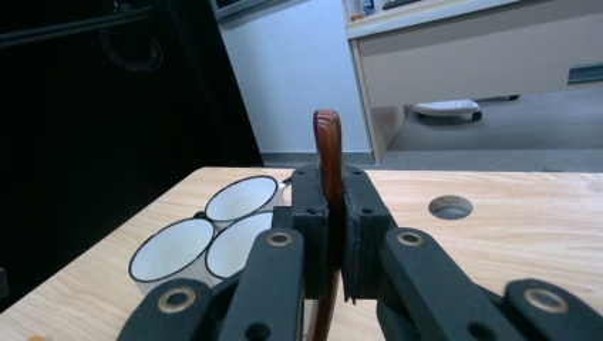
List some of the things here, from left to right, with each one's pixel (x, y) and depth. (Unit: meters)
1. white mug: [178, 250], 0.336 m
2. white mug: [228, 253], 0.291 m
3. white mug: [242, 198], 0.378 m
4. beige desk: [522, 47], 1.120 m
5. beige desk: [545, 226], 0.313 m

